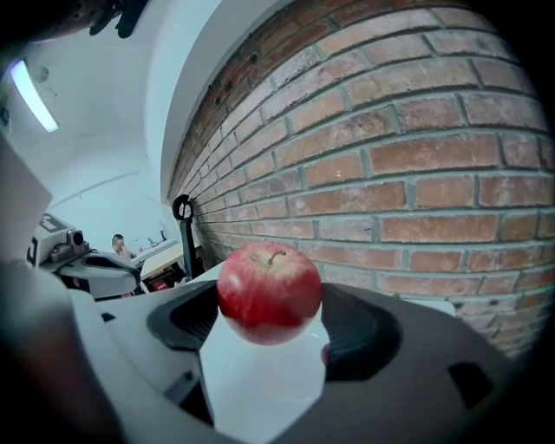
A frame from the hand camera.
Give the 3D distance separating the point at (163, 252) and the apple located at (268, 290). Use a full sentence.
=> The apple located at (268, 290) lies at a distance from the point at (163, 252) of about 170.9 cm.
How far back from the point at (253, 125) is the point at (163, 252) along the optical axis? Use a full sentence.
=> The difference in camera distance, the point at (163, 252) minus the point at (253, 125), is 92.3 cm.
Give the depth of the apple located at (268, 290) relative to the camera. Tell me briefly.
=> The apple located at (268, 290) sits 6.5 cm from the camera.
